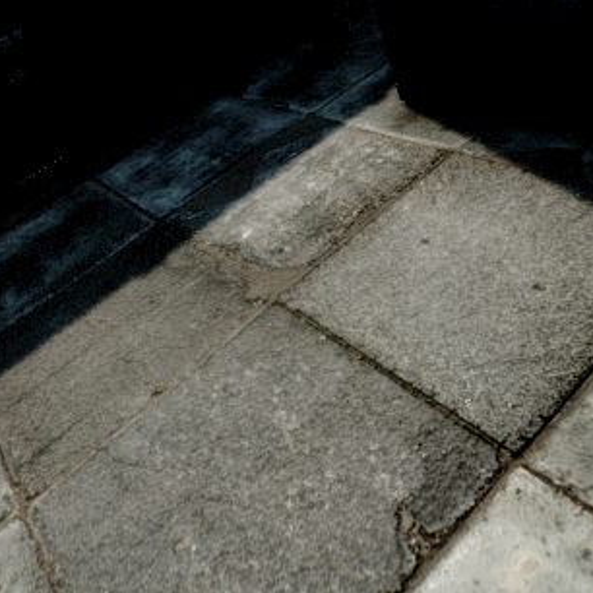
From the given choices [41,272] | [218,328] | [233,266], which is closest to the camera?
[218,328]

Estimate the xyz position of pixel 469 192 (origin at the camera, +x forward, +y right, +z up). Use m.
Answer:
(4.64, 1.30, 0.80)

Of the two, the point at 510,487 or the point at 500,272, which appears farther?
the point at 500,272

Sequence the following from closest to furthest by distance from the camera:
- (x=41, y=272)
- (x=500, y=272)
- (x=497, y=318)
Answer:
1. (x=497, y=318)
2. (x=500, y=272)
3. (x=41, y=272)

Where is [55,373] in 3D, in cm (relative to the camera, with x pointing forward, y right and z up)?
(473, -182, -55)

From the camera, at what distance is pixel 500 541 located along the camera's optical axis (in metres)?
2.88

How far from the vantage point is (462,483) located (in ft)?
10.2

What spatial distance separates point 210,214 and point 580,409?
11.7 ft

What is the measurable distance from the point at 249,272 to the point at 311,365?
1.17 metres

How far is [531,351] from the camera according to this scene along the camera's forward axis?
3491 millimetres

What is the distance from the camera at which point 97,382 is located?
14.7 ft

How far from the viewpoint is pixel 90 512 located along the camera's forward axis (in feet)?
12.2

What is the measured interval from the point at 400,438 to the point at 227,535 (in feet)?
3.29

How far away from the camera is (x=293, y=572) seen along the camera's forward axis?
3079mm

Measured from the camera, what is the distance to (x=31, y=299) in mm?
5616

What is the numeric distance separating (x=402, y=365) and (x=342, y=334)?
486mm

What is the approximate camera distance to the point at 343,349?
394cm

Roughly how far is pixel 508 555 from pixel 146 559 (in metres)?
1.77

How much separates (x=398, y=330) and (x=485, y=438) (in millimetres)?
894

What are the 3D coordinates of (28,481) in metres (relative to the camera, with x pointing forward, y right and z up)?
(4.03, -1.69, -1.13)

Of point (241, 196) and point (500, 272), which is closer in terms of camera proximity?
point (500, 272)

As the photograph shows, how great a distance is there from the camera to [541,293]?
3.75 meters

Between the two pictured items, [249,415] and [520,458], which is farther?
[249,415]
